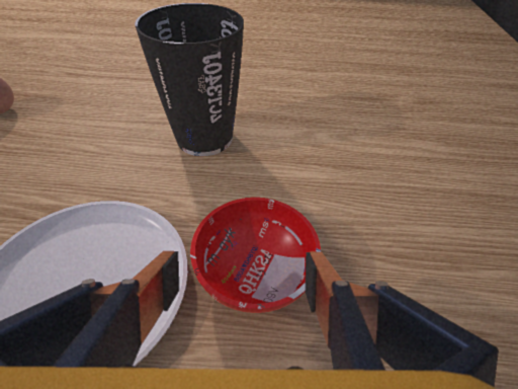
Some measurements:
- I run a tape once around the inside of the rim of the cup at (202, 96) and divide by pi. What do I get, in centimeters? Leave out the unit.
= 7.6
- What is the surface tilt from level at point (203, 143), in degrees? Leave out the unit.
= 82
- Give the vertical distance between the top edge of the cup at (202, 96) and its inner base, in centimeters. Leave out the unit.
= 10.3
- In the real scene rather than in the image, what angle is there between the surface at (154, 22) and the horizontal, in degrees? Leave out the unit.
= 86
